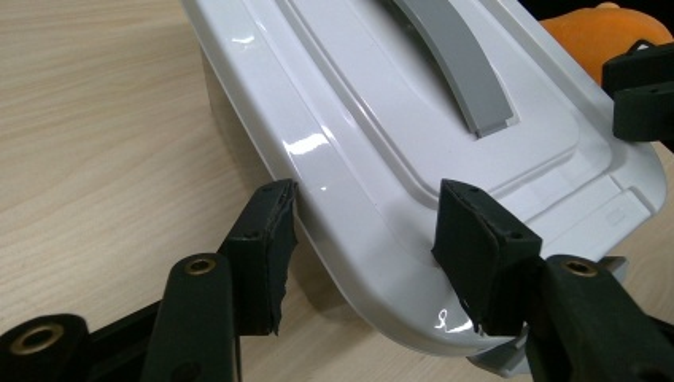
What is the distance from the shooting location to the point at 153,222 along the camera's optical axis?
215 mm

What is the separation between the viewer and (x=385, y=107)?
0.120m

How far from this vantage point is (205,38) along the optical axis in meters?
0.129

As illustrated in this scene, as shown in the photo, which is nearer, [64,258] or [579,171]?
[579,171]

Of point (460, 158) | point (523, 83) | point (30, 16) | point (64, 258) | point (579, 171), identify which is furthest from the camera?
point (30, 16)

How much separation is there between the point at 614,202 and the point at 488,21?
0.110 meters

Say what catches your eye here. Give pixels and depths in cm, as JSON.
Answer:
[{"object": "grey handle", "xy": [461, 64], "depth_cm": 13.3}]

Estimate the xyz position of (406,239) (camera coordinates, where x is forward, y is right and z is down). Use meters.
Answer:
(0.097, 0.019, 0.013)

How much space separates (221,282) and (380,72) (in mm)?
101

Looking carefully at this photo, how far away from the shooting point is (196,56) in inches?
11.29

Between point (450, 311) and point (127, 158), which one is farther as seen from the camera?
point (127, 158)

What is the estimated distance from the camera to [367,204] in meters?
0.098

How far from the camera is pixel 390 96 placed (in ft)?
0.410

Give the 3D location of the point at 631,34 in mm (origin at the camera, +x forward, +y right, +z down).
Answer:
(281, 242, -129)

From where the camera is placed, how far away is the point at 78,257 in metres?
0.195

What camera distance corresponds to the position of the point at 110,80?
10.02 inches

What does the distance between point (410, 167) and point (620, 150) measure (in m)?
0.119
